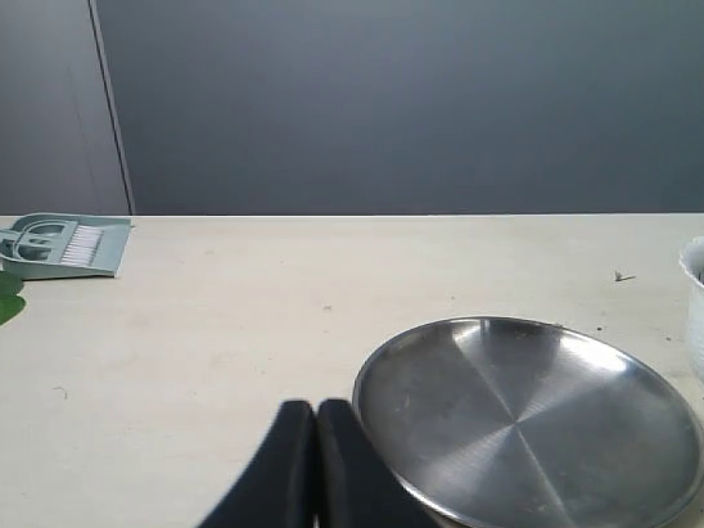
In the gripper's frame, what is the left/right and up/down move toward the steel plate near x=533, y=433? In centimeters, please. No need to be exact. 14 centimeters right; 16 centimeters down
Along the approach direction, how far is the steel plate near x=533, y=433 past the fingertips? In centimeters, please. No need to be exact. 24 centimeters
